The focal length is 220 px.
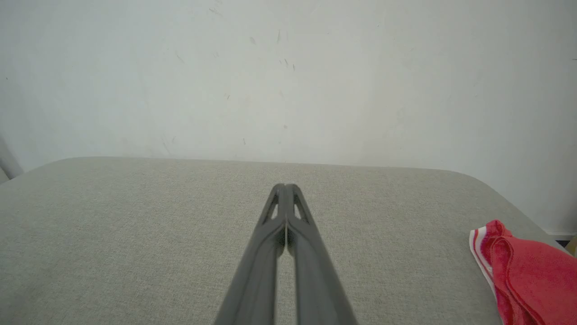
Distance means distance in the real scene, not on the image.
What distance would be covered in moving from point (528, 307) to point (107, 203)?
56.9cm

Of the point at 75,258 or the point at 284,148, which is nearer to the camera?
the point at 75,258

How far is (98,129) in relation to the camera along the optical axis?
715mm

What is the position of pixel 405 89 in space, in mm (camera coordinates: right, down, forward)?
(288, -223, 548)

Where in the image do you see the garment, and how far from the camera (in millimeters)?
[527, 272], 227 millimeters

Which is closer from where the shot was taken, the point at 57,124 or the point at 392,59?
the point at 392,59

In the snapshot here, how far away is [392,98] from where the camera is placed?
561 millimetres

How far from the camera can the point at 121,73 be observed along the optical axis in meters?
0.623

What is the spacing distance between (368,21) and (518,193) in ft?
2.105

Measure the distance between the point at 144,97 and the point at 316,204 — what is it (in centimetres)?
62.3

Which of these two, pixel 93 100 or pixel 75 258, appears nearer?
pixel 75 258

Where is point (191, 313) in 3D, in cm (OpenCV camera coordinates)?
(-8.9, 12.2, 20.1)

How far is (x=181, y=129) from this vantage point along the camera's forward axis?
67.7cm

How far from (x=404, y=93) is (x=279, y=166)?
1.206ft

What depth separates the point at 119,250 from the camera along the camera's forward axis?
10.48 inches

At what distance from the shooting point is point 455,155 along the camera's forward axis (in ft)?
1.973

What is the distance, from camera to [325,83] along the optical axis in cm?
56.6

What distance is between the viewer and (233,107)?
62.4cm
